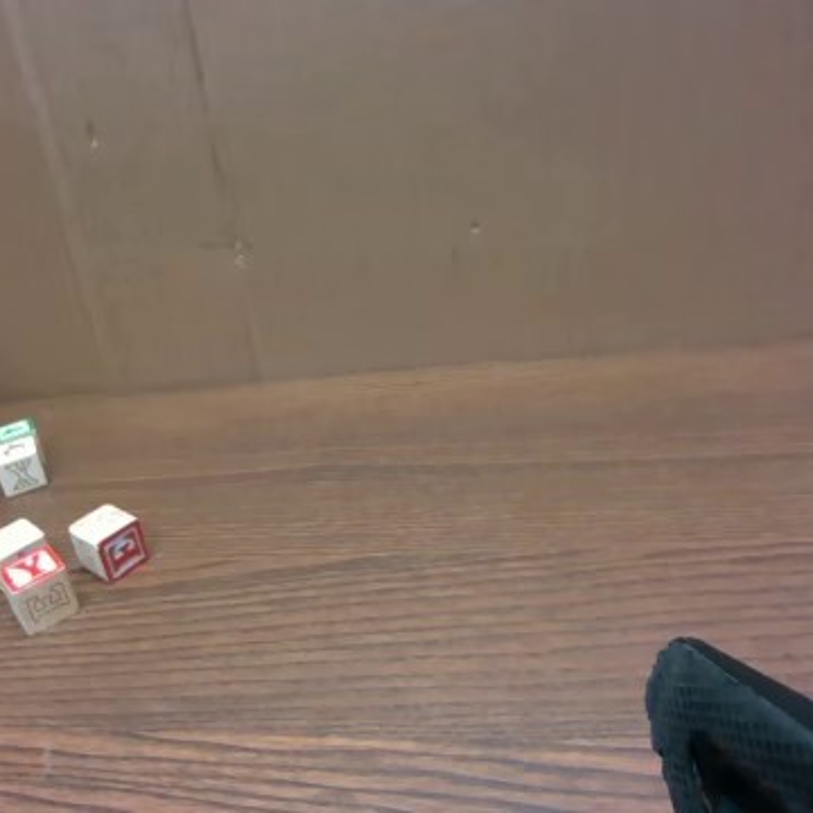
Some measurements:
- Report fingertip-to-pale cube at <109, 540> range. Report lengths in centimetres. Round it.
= 34
